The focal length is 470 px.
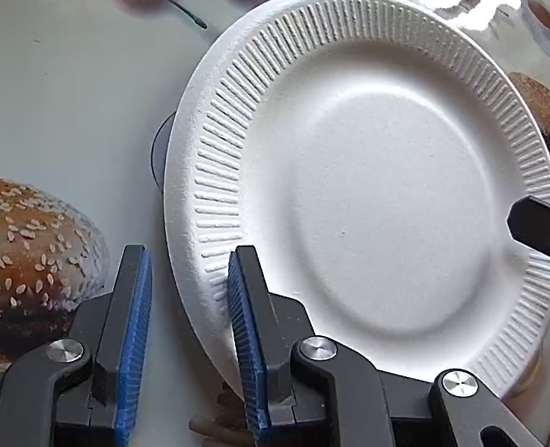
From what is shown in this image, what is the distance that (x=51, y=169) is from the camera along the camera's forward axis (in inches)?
4.79

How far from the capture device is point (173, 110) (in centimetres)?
14.2

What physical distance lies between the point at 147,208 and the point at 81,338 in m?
0.06

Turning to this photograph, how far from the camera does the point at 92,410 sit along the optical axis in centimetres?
7.0

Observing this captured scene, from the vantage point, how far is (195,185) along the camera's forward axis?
0.425ft

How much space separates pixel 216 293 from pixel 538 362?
188 millimetres

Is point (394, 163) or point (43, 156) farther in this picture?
point (394, 163)

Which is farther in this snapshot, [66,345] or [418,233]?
[418,233]

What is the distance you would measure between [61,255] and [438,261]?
0.433ft

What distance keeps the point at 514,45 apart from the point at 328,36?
180mm

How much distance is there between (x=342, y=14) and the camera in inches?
6.41

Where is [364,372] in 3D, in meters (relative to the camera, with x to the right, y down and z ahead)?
(0.016, 0.026, 0.078)

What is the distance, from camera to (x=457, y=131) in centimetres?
19.0

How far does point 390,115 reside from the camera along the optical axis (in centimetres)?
17.6

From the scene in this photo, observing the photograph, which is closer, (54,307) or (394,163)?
(54,307)

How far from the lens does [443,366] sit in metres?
0.16

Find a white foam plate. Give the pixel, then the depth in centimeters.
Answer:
(370,187), 16.5 centimeters

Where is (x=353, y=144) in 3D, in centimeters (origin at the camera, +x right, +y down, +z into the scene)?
(2.9, -2.8, 16.6)
